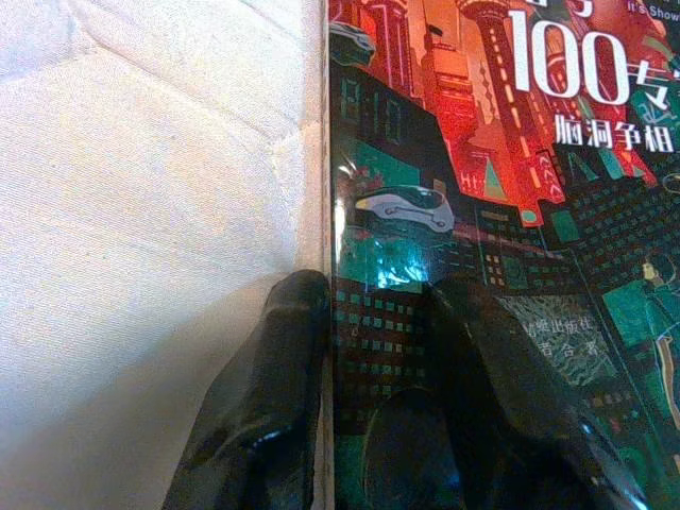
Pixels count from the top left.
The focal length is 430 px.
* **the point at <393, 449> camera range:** 3.5 inches
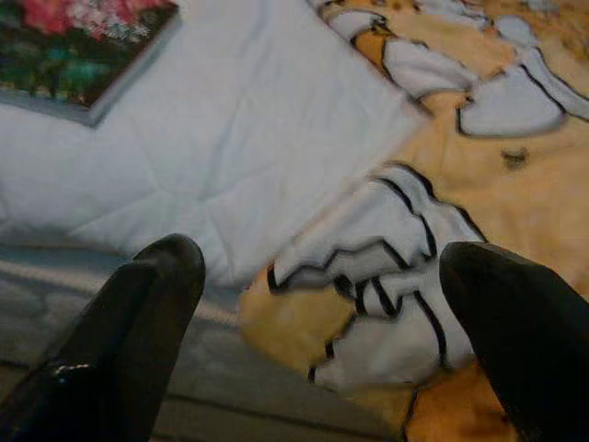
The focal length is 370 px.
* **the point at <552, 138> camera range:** 12.1 inches
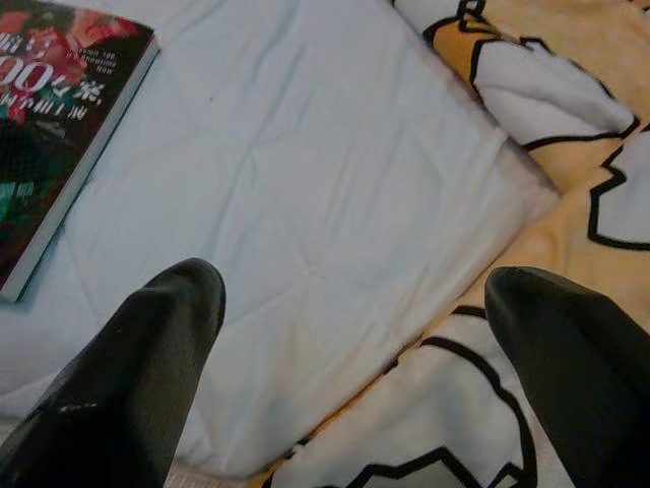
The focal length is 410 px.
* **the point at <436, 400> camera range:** 7.3 inches
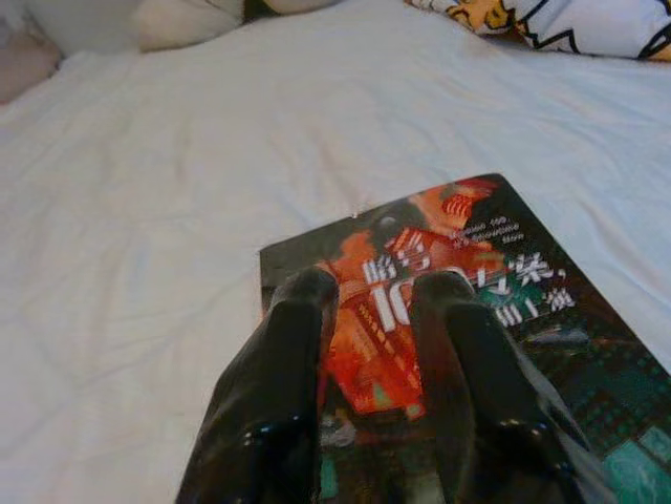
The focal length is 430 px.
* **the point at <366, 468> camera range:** 5.4 inches
